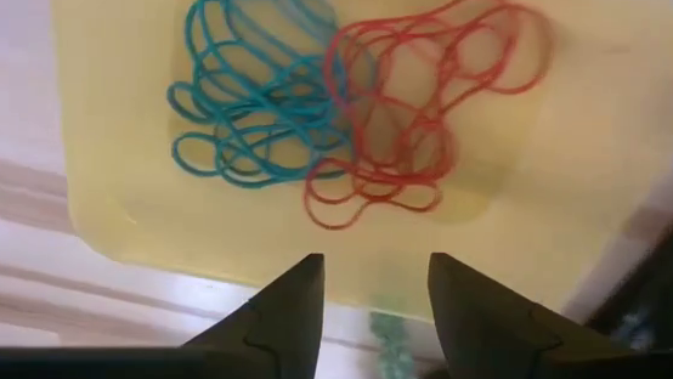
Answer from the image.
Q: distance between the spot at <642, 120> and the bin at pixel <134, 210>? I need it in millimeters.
264 mm
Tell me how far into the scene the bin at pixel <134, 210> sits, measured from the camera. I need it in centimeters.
21.5 cm
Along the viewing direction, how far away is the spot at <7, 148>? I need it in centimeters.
19.7 cm
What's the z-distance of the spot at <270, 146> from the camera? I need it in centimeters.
19.2 cm
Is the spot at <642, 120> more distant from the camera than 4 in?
Yep
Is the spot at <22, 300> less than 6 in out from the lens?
Nope
